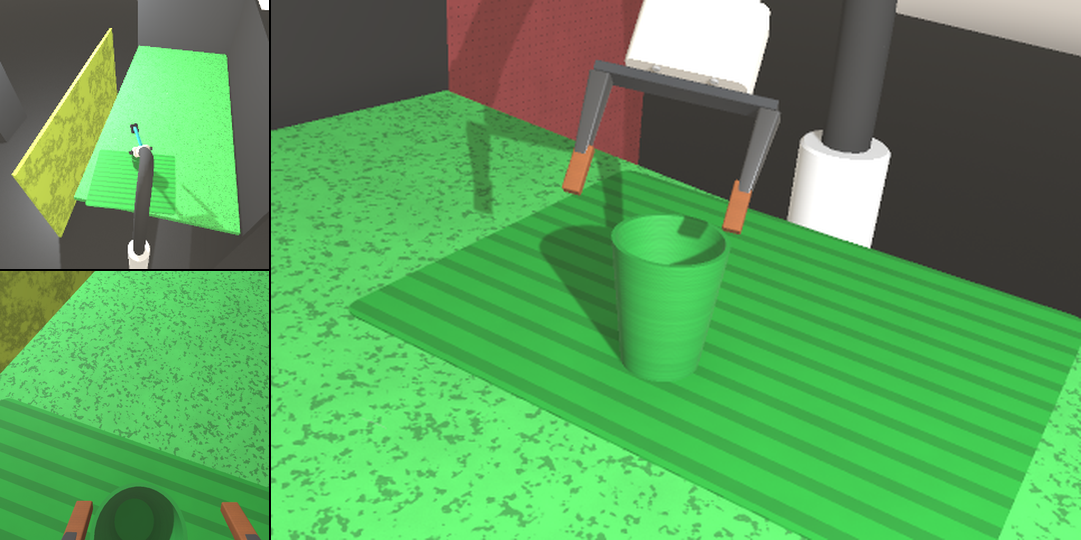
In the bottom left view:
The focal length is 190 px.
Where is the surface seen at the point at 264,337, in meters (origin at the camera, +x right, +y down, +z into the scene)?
(0.230, -0.120, 0.344)

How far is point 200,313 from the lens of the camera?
361mm

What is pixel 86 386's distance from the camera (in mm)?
287

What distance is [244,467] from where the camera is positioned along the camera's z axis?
25.0cm

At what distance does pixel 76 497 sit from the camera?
0.23 m

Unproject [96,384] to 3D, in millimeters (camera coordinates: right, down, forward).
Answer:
(-57, -31, 289)

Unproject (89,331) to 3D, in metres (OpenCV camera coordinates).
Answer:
(-0.077, -0.125, 0.330)

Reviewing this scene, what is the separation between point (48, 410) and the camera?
0.881ft

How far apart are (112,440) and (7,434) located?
136 mm

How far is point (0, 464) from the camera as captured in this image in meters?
0.24

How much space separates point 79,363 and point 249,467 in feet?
0.92

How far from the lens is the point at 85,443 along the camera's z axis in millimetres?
251

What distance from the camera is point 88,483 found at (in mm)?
232

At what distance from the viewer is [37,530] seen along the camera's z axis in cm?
21.1

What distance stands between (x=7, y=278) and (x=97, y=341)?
0.38 m
